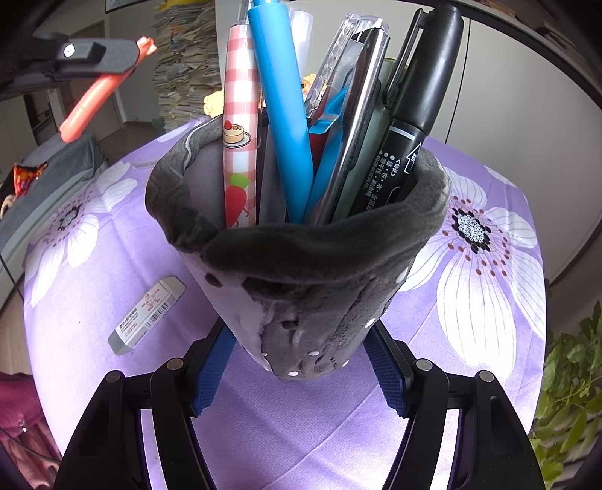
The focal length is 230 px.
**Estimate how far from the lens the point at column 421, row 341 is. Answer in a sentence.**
I'd estimate 12 cm.

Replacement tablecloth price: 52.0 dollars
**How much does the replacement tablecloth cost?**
52.0 dollars

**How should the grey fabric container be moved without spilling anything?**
Grip it firmly by its sides and keep it level so that nothing falls out.

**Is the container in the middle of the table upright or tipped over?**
It is standing upright.

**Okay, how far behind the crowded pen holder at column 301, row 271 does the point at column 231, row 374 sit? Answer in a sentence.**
I'd say 7 cm.

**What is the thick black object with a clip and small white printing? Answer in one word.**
Marker

